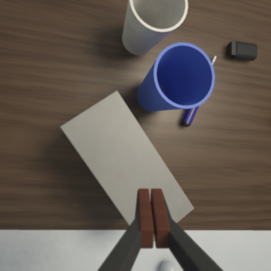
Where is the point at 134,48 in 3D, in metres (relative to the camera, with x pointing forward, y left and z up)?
(0.297, 0.001, 0.120)

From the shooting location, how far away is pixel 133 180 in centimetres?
21.8

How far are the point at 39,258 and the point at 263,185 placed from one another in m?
0.36

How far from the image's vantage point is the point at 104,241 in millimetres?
306

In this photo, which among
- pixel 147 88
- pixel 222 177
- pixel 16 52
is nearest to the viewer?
pixel 147 88

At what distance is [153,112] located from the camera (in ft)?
1.07

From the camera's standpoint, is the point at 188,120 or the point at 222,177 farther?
the point at 222,177

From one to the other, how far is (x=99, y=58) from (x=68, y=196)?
0.654ft

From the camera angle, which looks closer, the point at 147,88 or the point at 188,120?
the point at 147,88

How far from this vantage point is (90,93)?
0.30 m

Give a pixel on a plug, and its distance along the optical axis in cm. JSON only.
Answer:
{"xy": [242, 50], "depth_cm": 34.7}

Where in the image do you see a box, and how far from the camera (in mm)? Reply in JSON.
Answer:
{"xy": [123, 157], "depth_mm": 216}

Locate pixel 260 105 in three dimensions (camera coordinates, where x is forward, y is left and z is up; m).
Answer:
(0.374, -0.211, 0.050)

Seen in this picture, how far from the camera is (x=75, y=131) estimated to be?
204 mm

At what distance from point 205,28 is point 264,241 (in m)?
0.36

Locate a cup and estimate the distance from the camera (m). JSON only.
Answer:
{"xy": [177, 79], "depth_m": 0.290}

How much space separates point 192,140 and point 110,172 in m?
0.17

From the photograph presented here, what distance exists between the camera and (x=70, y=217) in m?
0.29

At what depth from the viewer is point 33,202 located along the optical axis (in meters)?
0.28

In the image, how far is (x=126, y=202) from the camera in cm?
21.6
